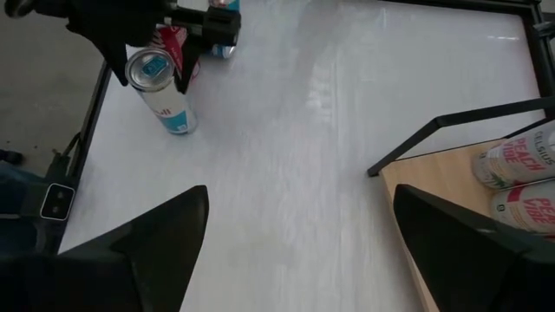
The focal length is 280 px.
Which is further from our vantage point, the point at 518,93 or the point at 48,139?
the point at 48,139

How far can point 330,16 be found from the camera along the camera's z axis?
1.663 ft

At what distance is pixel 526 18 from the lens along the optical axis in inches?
20.51

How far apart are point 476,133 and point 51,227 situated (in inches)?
24.94

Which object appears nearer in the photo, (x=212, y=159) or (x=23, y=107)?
(x=212, y=159)

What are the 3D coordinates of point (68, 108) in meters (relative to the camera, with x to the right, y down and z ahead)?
(-0.934, -0.216, 1.257)

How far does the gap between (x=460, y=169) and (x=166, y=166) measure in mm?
410

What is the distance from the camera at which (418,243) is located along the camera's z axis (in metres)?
0.093

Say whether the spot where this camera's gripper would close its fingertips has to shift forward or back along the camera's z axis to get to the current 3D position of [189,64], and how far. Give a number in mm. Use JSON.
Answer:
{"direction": "forward", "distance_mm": 190}

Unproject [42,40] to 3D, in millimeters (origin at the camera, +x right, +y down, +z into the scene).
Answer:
(-1133, -567, 1360)

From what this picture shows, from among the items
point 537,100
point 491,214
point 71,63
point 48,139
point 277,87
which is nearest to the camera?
point 537,100

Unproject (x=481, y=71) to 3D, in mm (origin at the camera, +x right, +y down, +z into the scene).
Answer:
(360, -149, 488)

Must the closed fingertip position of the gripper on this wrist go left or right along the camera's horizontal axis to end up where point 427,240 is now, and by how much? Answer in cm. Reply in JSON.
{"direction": "right", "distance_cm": 3.7}

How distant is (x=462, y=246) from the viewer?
7.4cm

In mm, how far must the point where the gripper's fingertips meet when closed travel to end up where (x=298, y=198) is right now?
298

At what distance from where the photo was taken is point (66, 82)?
129.5cm

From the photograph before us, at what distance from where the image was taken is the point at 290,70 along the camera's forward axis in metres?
0.468

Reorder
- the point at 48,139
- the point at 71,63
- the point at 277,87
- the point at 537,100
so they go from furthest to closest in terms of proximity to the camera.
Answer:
the point at 71,63 → the point at 48,139 → the point at 277,87 → the point at 537,100

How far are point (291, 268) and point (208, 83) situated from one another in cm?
30.5

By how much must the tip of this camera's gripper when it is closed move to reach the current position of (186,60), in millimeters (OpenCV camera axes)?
(-104, -120, 186)

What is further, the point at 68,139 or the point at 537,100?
the point at 68,139

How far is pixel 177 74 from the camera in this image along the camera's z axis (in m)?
0.315

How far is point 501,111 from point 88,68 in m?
1.574

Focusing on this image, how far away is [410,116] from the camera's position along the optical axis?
0.453 metres

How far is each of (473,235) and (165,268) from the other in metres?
0.079

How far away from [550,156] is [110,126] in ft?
1.786

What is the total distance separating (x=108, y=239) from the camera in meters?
0.065
